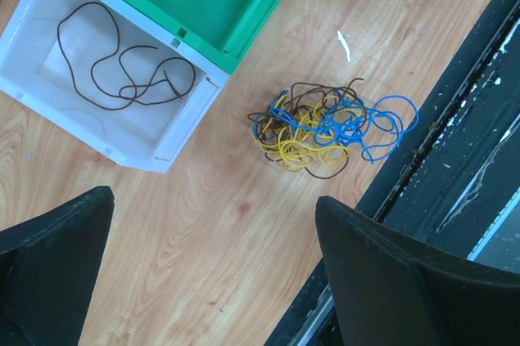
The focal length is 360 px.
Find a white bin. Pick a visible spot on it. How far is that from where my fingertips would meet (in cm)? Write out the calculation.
Where the fingertips would meet: at (212, 197), depth ~ 14.9 cm
White bin: at (139, 135), depth ~ 38.8 cm
Ahead = object depth - fingertip depth = 38.8 - 14.9 = 23.9 cm
Right of the fingertips ~ -8.1 cm
Down from the fingertips ~ -3.8 cm
Total distance = sqrt(ahead**2 + right**2 + down**2) = sqrt(23.9**2 + (-8.1)**2 + (-3.8)**2) = 25.5 cm
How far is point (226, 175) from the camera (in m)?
0.403
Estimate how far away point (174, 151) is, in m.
0.360
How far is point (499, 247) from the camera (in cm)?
42.5
